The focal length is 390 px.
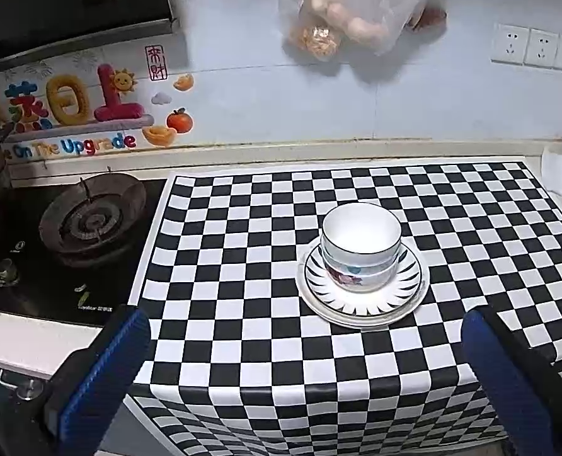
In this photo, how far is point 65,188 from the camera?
2.907 ft

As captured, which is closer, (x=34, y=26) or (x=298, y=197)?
(x=34, y=26)

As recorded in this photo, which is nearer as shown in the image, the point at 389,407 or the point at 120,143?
the point at 389,407

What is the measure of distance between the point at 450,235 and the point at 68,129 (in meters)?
0.925

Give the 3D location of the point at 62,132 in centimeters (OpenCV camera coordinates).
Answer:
(-57.1, -23.4, 86.7)

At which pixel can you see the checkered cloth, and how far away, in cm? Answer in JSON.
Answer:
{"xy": [239, 272], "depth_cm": 66.0}

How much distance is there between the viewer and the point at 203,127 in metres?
0.861

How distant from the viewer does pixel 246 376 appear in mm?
516

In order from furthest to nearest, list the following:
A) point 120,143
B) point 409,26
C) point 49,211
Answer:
point 120,143 > point 49,211 > point 409,26

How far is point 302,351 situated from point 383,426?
7.96 inches

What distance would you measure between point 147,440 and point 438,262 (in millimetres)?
704

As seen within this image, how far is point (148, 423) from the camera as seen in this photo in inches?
23.33

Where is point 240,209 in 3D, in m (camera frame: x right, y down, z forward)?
(-0.083, -0.037, 0.785)

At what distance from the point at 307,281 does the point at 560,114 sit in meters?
0.806

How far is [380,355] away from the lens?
20.61 inches

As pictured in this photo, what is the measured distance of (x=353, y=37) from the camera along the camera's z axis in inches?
24.55

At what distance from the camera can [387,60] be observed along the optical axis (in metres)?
0.732

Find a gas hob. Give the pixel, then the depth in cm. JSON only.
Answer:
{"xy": [91, 212], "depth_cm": 77.0}

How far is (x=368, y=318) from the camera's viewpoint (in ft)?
1.705
